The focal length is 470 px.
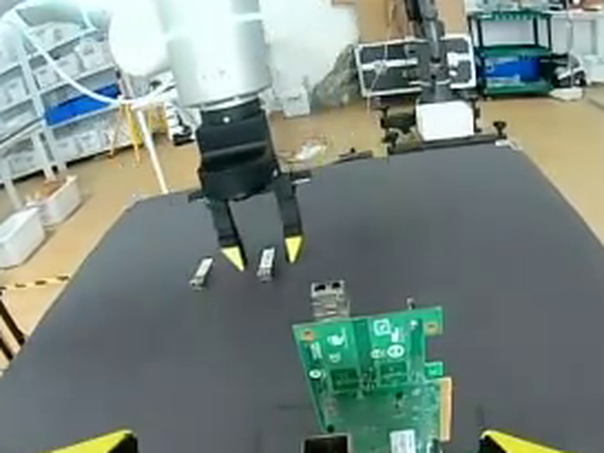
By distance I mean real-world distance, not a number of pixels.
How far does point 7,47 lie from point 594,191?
4.930 m

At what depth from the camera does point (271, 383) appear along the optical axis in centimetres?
36.9

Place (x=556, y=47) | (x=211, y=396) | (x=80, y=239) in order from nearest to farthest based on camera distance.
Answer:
1. (x=211, y=396)
2. (x=80, y=239)
3. (x=556, y=47)

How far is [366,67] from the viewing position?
340.9cm

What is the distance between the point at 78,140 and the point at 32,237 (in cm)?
174.7

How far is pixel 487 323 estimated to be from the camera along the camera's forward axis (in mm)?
371

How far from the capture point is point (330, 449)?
13.4 centimetres

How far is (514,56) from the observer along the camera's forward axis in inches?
130.15

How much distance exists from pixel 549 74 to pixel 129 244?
12.192ft

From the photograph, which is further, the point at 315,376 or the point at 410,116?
the point at 410,116

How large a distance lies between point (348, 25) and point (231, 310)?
12.153 ft

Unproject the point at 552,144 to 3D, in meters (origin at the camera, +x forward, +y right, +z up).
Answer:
(2.512, 1.493, 0.530)

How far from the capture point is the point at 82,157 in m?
4.470

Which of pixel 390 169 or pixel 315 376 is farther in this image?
pixel 390 169

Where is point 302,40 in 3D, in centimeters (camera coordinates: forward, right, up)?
(377.4, -1.4, 159.2)

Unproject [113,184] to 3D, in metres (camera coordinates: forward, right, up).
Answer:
(3.583, -1.524, 0.367)

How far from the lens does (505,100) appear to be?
3.411 meters

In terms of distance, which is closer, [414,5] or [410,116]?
[414,5]

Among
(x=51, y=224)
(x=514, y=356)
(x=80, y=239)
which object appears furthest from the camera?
(x=51, y=224)

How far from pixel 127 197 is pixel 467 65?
2.647m

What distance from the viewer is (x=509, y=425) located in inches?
10.88

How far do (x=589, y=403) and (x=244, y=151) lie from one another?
1.187 feet

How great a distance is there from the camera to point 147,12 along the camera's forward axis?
1.409ft
